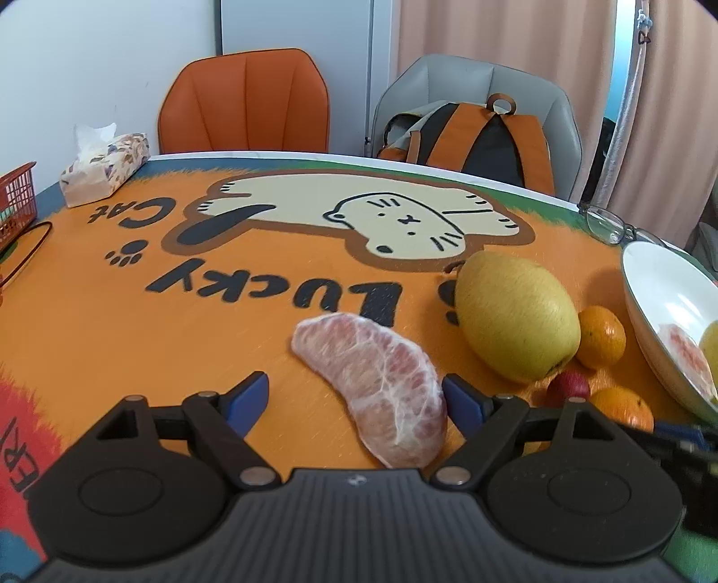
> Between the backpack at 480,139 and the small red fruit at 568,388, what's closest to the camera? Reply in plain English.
The small red fruit, it seems.
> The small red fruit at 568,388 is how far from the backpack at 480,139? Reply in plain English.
Around 57 centimetres.
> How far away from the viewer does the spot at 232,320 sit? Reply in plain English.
The camera is 19 centimetres from the spot at 232,320.
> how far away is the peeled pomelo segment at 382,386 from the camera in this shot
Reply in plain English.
14 centimetres, roughly.
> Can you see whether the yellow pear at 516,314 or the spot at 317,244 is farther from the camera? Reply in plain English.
Looks like the spot at 317,244.
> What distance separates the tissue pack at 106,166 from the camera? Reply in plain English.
31 centimetres from the camera.
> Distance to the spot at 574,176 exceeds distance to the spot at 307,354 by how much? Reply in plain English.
Close to 39 centimetres.
